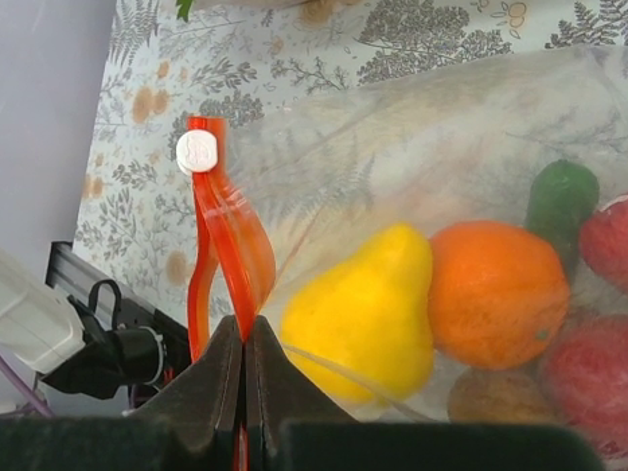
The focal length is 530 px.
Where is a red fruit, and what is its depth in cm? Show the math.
Pixel: (613, 370)
Endpoints: (611, 316), (611, 458)
Size in the image = 458 − 316 = 142 px
Actual size ≈ 6.9 cm
Depth = focal length × actual size / size in the image = 530 × 6.9 / 142 = 25.8 cm
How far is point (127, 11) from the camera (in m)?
0.70
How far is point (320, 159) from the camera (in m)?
0.44
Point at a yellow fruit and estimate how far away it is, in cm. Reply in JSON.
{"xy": [359, 316], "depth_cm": 23.4}
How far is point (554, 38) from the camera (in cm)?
32.4
